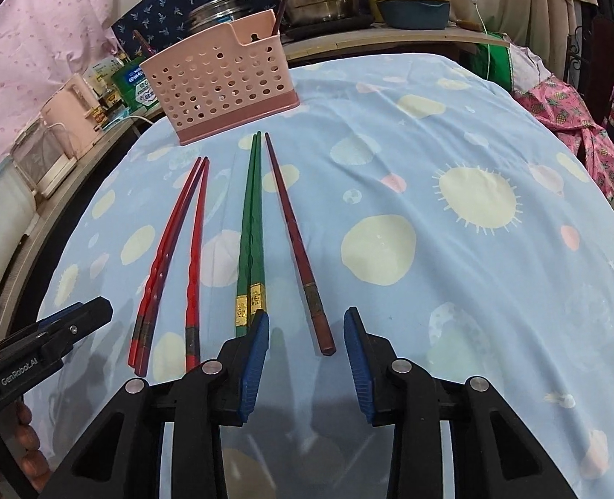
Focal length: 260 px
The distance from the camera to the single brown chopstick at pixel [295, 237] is 17 centimeters.
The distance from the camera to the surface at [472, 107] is 22 centimeters.
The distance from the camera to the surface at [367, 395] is 7 centimeters.
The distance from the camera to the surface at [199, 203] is 22 centimeters.
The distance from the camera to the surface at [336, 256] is 16 centimeters.
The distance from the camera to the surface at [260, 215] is 19 centimeters.
